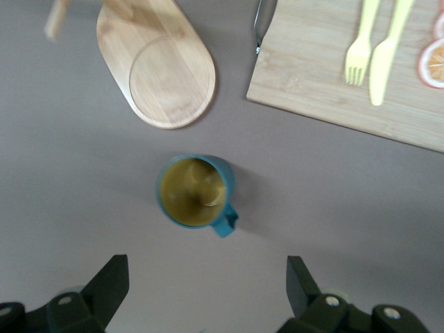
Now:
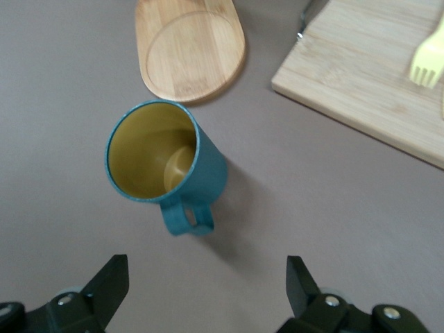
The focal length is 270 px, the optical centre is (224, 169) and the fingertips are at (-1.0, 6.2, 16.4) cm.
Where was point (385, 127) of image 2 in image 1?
[336, 117]
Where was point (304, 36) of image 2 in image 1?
[262, 51]
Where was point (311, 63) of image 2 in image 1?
[273, 75]
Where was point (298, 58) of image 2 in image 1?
[262, 72]
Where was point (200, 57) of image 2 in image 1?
[179, 83]
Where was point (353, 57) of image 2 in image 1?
[303, 64]
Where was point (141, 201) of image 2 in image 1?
[199, 228]
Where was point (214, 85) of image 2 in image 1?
[201, 107]
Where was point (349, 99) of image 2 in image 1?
[307, 100]
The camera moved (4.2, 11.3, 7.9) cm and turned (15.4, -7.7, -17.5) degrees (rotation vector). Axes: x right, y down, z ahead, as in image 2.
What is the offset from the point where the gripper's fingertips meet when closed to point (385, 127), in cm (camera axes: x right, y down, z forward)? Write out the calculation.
In image 1: (336, 117)
Lens distortion: small
Without the rotation = (336, 117) rotated by (-15.4, 7.7, 17.5) degrees = (381, 233)
Shift in y = 233 − 127 = 106 px
Pixels from centre = 233 − 169 = 64 px
Depth = (focal length × move down − pixels from centre × move ahead) ÷ shift = (270 × 11.3 − 64 × 7.9) ÷ 106 = (3051 − 505.6) ÷ 106 = 2545.4 ÷ 106 = 24.0 cm
Right of the camera ≈ 14.5 cm
Down from the camera ≈ -3.7 cm
From the fingertips = (right, down, depth) − fingertips = (14.5, -3.7, 24.0) − (-1.0, 6.2, 16.4) = (15.5, -9.9, 7.6) cm
Is that point where the fingertips would close? no
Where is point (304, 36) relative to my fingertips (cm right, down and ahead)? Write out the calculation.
In image 1: (262, 51)
Lens distortion: small
Without the rotation = (262, 51) rotated by (-15.4, 7.7, 17.5) degrees = (318, 148)
Shift in y = 148 − 36 = 112 px
Pixels from centre = 148 − 169 = -21 px
Depth = (focal length × move down − pixels from centre × move ahead) ÷ shift = (270 × 11.3 − (-21) × 7.9) ÷ 112 = (3051 − (-165.9)) ÷ 112 = 3216.9 ÷ 112 = 28.7 cm
Right of the camera ≈ 8.7 cm
Down from the camera ≈ -14.3 cm
From the fingertips = (right, down, depth) − fingertips = (8.7, -14.3, 28.7) − (-1.0, 6.2, 16.4) = (9.7, -20.5, 12.3) cm
Is that point where the fingertips would close? no
